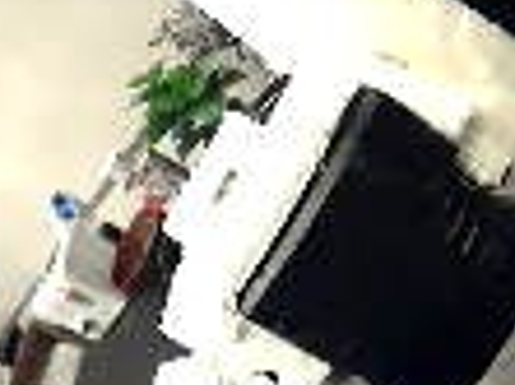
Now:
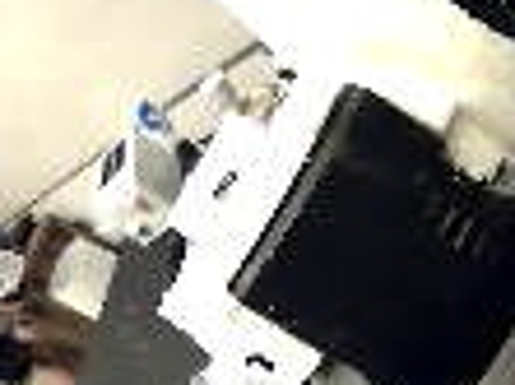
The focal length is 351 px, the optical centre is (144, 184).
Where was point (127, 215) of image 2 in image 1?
[63, 312]
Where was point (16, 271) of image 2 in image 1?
[3, 382]
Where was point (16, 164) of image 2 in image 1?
out of view
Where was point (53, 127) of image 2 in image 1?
[10, 234]
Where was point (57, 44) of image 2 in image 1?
out of view
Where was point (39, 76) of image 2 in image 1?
out of view
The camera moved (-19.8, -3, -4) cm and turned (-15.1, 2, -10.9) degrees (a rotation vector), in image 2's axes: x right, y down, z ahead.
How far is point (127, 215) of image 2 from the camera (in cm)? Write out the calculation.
Same point in image 1: (63, 312)
Lens distortion: too large to triangulate
Depth by eye ≈ 86.7 cm
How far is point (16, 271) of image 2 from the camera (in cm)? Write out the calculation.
Same point in image 1: (3, 382)
Lens distortion: too large to triangulate
Depth by eye ≈ 154.2 cm
